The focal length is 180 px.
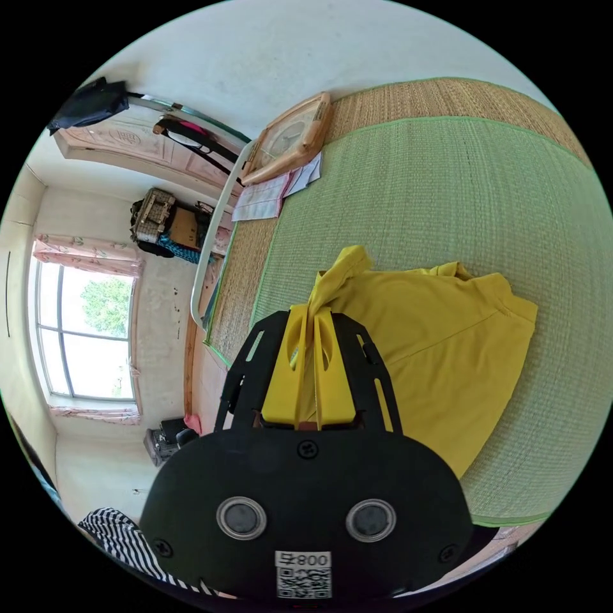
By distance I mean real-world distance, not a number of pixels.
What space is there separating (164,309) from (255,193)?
2.755 meters

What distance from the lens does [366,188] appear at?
0.323 m

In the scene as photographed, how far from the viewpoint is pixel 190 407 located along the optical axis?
2820 mm

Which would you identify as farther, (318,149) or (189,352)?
(189,352)

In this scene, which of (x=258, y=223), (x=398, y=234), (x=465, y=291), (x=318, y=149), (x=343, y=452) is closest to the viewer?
(x=343, y=452)

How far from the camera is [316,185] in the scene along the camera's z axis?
42.1 cm

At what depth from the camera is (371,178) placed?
31.4cm

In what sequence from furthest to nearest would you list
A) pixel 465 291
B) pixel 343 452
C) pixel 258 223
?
1. pixel 258 223
2. pixel 465 291
3. pixel 343 452

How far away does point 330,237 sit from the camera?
376mm

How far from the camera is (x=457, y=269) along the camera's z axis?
202 millimetres

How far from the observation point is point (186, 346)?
2702mm

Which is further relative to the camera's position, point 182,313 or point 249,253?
point 182,313

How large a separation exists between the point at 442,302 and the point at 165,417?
4.266 m

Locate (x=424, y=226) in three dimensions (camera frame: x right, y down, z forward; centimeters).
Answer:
(19.7, -14.5, 24.6)

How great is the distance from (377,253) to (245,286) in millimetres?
441

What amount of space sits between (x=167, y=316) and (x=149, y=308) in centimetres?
33.9

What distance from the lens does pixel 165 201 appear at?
134.7cm

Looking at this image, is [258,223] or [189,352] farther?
[189,352]

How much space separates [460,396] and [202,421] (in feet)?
11.600

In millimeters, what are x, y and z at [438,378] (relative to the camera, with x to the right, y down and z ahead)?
(181, 93, 202)

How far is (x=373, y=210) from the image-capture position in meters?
0.312

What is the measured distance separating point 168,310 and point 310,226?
118.54 inches

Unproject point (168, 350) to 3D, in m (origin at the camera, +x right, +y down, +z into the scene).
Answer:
(-2.406, 0.650, 2.490)
